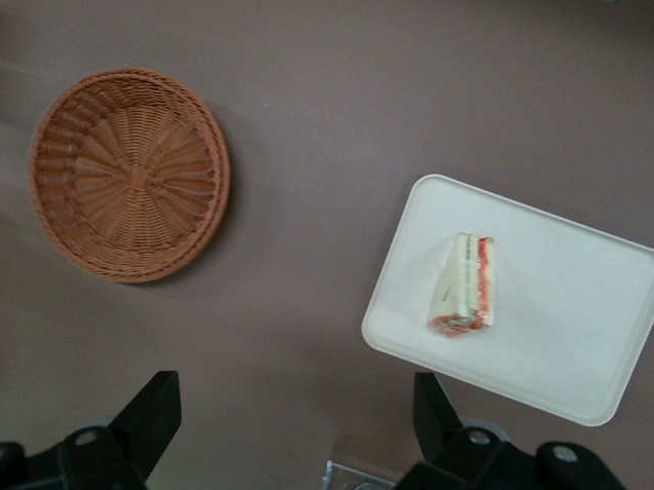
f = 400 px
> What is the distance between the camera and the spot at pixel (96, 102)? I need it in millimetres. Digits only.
570
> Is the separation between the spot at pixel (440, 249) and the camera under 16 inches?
no
